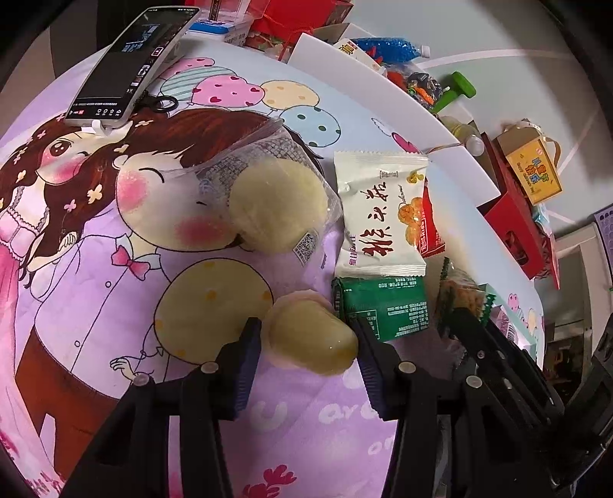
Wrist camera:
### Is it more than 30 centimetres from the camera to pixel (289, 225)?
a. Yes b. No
b. No

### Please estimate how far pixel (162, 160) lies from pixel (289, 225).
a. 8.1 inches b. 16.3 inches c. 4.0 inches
c. 4.0 inches

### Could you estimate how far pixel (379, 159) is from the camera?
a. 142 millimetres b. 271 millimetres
a. 142 millimetres

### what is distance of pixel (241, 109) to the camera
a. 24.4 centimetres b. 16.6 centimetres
b. 16.6 centimetres

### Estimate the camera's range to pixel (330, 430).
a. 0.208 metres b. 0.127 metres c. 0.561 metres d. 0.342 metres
b. 0.127 metres

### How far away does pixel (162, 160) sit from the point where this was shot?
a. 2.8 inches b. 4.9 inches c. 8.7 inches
b. 4.9 inches

